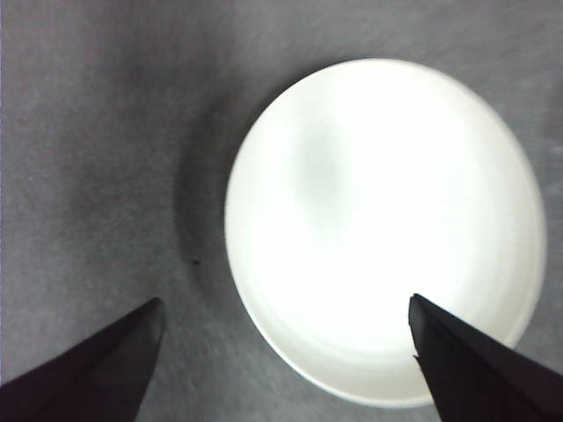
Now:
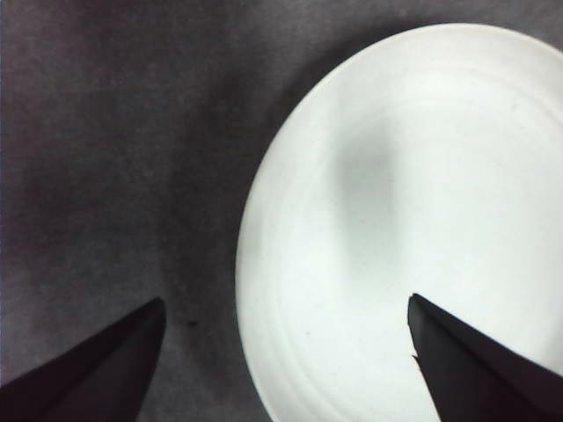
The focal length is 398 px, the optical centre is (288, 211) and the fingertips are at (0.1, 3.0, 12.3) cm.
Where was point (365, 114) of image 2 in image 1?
[314, 121]
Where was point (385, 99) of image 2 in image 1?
[328, 111]
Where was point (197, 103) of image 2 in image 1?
[199, 112]
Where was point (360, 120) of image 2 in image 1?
[310, 125]
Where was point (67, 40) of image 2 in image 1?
[113, 73]
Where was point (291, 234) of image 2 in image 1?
[265, 202]
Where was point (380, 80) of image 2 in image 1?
[324, 97]
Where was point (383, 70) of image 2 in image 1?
[325, 90]
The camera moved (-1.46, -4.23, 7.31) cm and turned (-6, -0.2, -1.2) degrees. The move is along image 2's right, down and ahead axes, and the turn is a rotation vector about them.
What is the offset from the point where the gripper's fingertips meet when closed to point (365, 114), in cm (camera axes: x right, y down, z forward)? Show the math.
Match in image 1: (314, 121)
Lens distortion: small
Without the rotation = (314, 121) rotated by (6, 0.2, 1.2) degrees = (319, 77)
Shift in x = 319 - 365 = -46 px
Pixels from centre = 319 - 288 = 31 px
Depth = (focal length * move right - pixels from centre * move ahead) / shift = (398 * (-1.46) - 31 * 7.31) / (-46) = (-581.08 - 226.61) / (-46) = -807.69 / (-46) = 17.6 cm
Right of the camera = (x - centre x) * depth / focal length = (365 - 288) * 17.6 / 398 = 3.4 cm
Down from the camera = (y - centre y) * depth / focal length = (114 - 211) * 17.6 / 398 = -4.3 cm
Offset = (right, down, depth) - fingertips = (3.4, -4.3, 17.6) - (0.1, 3.0, 12.3) = (3.3, -7.3, 5.3) cm
Would the fingertips close on that exact spot? no
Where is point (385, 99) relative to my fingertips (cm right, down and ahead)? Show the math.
Match in image 1: (328, 111)
Lens distortion: small
Without the rotation = (328, 111) rotated by (6, 0.2, 1.2) degrees = (333, 66)
Shift in x = 333 - 385 = -52 px
Pixels from centre = 333 - 288 = 45 px
Depth = (focal length * move right - pixels from centre * move ahead) / shift = (398 * (-1.46) - 45 * 7.31) / (-52) = (-581.08 - 328.95) / (-52) = -910.03 / (-52) = 17.5 cm
Right of the camera = (x - centre x) * depth / focal length = (385 - 288) * 17.5 / 398 = 4.3 cm
Down from the camera = (y - centre y) * depth / focal length = (99 - 211) * 17.5 / 398 = -4.9 cm
Offset = (right, down, depth) - fingertips = (4.3, -4.9, 17.5) - (0.1, 3.0, 12.3) = (4.2, -7.9, 5.2) cm
Would the fingertips close on that exact spot? no
